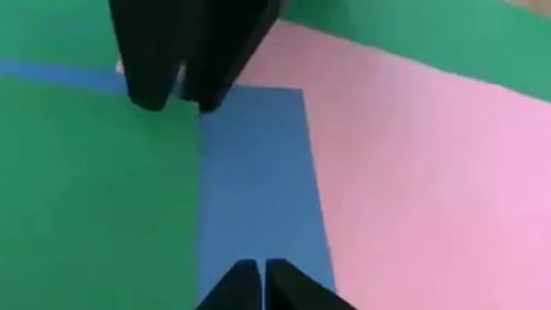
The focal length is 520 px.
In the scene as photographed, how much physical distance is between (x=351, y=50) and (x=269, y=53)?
0.04 m

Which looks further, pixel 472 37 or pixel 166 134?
pixel 472 37

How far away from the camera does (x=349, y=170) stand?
19.2 cm

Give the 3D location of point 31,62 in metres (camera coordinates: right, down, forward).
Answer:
(-0.081, -0.031, 0.163)

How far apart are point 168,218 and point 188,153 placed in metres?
0.03

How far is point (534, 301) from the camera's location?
19.5cm

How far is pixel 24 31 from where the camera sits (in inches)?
6.64

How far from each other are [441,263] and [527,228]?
1.77 inches

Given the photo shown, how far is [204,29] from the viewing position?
181 mm

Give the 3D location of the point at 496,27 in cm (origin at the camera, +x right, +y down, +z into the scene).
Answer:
(10.1, -5.9, 26.3)

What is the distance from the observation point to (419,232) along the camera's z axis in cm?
19.1

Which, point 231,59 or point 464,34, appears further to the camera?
point 464,34

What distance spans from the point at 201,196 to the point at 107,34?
0.226 ft

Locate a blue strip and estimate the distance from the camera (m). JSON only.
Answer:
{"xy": [252, 193], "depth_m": 0.172}

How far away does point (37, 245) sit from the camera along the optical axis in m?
0.14

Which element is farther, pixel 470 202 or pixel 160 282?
pixel 470 202

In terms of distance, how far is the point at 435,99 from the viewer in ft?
0.74

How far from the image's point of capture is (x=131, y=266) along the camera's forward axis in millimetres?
144
